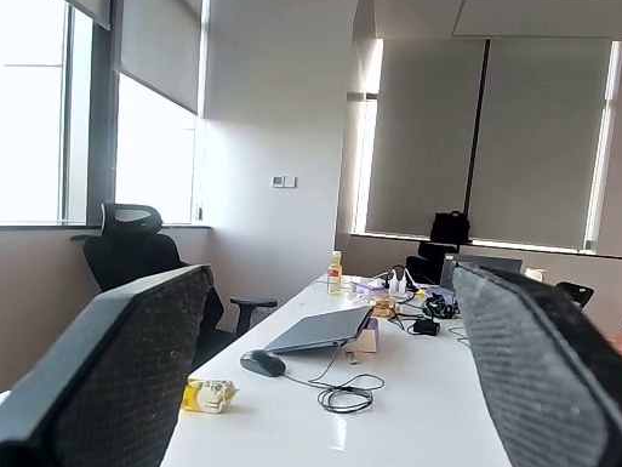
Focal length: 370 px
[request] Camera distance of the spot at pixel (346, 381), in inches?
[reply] about 29.5 inches
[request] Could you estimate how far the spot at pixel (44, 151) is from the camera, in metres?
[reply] about 1.600 metres
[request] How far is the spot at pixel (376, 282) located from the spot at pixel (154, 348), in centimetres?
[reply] about 152.6 centimetres
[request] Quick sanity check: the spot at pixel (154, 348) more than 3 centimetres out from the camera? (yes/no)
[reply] yes
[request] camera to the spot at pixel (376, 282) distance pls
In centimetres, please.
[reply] about 155.3 centimetres
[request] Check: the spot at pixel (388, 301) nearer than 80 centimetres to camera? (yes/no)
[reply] no
